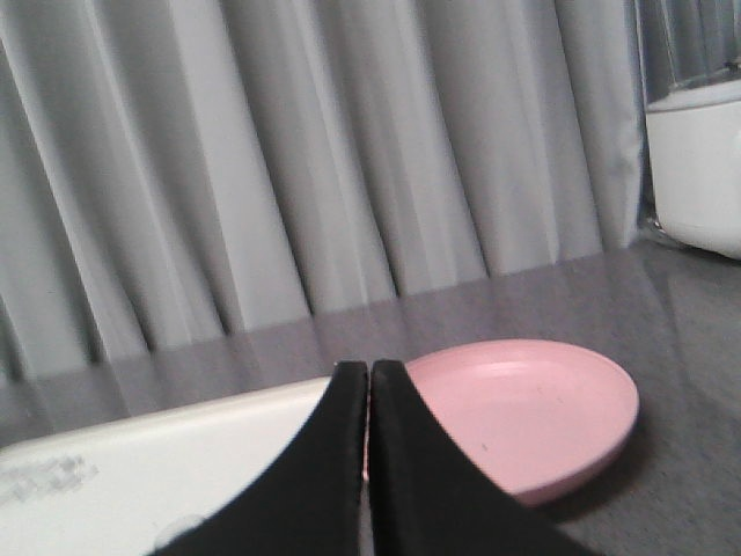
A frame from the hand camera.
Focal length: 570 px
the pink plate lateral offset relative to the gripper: right: 12.4 centimetres
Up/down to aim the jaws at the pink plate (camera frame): down
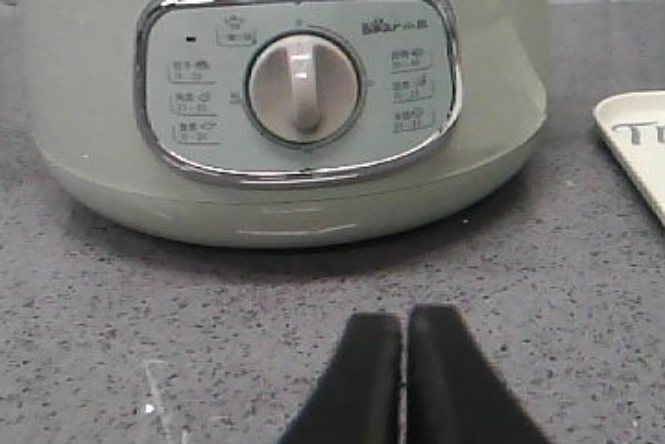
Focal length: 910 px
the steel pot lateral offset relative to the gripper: left: 3.6 centimetres
